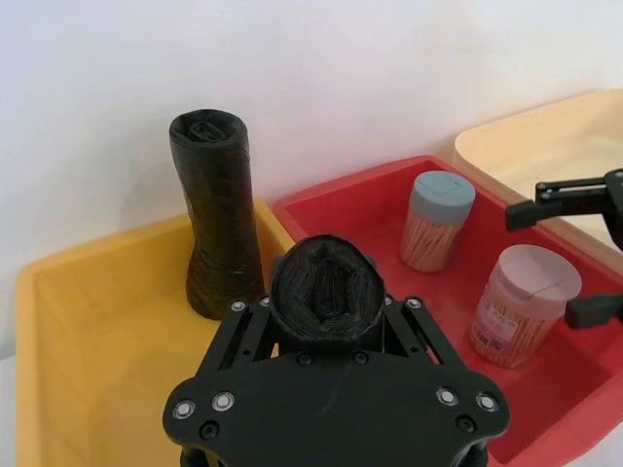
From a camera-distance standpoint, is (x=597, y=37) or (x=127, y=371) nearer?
(x=127, y=371)

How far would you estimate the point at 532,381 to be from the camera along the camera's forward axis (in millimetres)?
276

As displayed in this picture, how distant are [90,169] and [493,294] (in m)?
0.284

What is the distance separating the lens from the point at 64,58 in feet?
0.681

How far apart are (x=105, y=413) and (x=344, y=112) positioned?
288 mm

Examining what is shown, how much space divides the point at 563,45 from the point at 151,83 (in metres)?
0.458

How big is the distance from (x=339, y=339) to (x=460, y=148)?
0.350 metres

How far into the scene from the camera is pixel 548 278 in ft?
0.790

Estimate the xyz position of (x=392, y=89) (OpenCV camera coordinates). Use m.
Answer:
(0.074, -0.131, 0.344)

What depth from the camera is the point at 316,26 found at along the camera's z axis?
272 mm

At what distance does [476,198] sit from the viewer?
1.111 feet

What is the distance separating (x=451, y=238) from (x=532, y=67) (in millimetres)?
259

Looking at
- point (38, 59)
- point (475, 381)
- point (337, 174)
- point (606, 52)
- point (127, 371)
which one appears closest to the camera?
point (475, 381)

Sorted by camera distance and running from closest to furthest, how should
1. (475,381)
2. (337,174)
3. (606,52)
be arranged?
(475,381) < (337,174) < (606,52)

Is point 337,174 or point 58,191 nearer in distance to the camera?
point 58,191

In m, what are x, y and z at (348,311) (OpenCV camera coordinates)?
(0.014, 0.028, 0.141)

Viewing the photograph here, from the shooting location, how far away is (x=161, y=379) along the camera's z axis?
272 millimetres

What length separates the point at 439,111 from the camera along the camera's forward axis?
0.393m

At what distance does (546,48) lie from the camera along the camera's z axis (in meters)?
0.428

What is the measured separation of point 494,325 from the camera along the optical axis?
0.265m

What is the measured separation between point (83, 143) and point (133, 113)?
3.7cm

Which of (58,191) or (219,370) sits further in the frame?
(58,191)

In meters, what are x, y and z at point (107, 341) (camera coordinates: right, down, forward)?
(-0.156, 0.082, 0.291)
